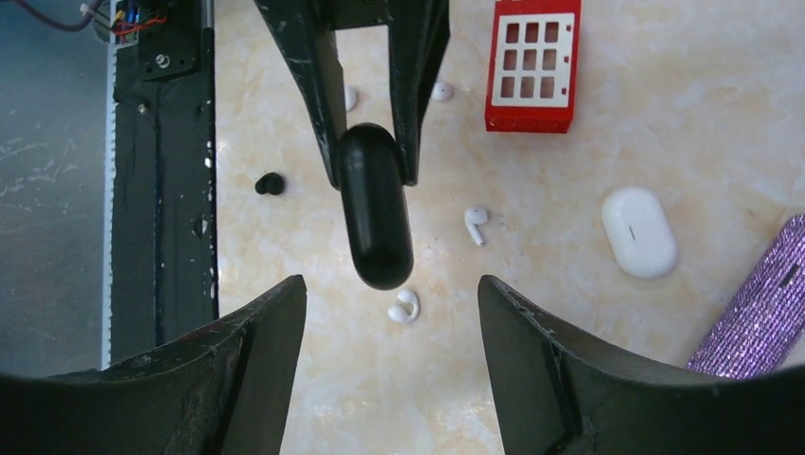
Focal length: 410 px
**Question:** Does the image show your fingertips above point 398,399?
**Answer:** Yes.

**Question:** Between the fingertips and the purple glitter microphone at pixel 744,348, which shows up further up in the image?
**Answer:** The fingertips.

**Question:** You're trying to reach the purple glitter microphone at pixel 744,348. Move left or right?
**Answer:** Right.

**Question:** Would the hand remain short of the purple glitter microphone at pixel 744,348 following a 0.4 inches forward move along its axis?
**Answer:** Yes.

